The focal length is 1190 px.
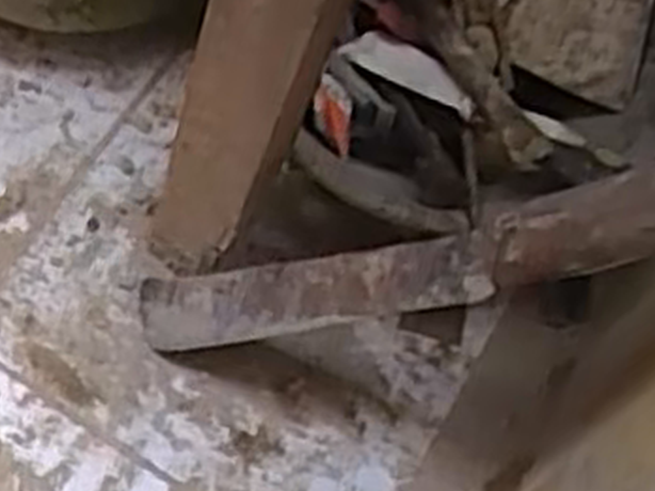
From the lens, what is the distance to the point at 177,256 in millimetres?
810

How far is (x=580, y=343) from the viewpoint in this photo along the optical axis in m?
0.858

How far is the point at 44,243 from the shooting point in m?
0.802

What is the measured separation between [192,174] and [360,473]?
8.90 inches

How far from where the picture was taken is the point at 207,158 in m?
0.680

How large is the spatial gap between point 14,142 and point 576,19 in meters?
0.385

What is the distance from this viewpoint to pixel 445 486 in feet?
2.601

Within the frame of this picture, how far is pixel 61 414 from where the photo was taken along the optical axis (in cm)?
75.4

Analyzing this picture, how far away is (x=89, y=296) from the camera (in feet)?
2.607

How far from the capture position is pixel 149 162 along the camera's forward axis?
848 mm

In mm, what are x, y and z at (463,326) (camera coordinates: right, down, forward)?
(90, 55, 862)

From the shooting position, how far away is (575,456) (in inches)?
27.53

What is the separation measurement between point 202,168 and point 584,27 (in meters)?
0.270

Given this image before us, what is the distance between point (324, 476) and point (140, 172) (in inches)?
9.62

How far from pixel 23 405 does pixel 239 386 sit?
0.144 m

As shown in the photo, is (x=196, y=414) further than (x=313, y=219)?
No

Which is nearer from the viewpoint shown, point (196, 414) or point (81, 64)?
point (196, 414)

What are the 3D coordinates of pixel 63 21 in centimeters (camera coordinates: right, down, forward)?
(-17.8, -15.2, 78.4)

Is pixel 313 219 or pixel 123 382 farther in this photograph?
pixel 313 219

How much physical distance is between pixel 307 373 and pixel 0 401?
0.675ft

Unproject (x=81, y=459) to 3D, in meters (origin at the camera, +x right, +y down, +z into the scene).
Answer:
(-0.155, 0.136, 0.746)
